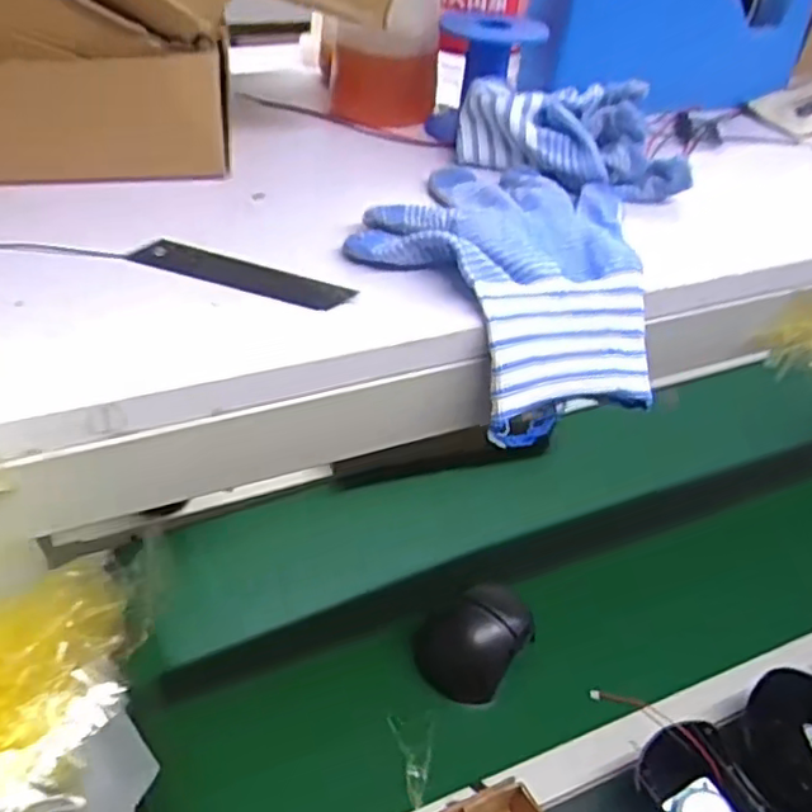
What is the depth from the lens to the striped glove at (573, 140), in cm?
43.7
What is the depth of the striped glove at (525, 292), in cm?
37.7
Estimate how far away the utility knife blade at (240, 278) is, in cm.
34.0
